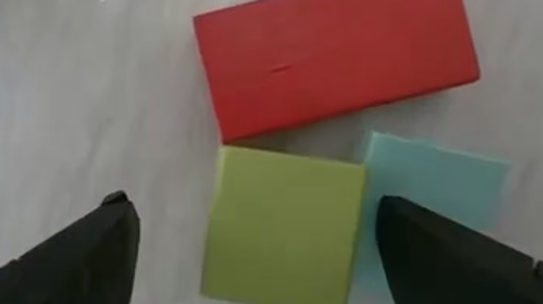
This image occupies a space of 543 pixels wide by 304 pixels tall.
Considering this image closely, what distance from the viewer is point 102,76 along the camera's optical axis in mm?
125

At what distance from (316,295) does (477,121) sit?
0.07 metres

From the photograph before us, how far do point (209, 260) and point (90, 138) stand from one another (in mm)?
49

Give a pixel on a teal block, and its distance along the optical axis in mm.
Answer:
(433, 180), 117 mm

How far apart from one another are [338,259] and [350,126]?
1.58 inches

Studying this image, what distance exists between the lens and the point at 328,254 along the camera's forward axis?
4.08 inches

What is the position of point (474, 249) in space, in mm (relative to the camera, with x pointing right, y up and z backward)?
(31, -15, -83)

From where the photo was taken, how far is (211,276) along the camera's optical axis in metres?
0.10

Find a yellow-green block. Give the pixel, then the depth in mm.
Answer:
[281,228], 103 mm

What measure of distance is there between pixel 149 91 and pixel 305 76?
0.132ft

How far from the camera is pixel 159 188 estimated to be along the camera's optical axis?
128mm

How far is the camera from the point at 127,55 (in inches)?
4.94

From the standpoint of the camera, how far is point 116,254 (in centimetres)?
8.7

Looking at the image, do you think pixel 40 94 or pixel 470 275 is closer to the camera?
pixel 470 275

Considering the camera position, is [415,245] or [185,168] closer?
[415,245]

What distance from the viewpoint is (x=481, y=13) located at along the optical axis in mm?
134

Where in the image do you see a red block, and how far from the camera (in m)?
[338,41], 0.115 m

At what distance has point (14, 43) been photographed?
0.12 m

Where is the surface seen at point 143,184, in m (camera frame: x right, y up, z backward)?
(-0.033, -0.008, -0.128)

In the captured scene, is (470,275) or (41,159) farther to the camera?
(41,159)
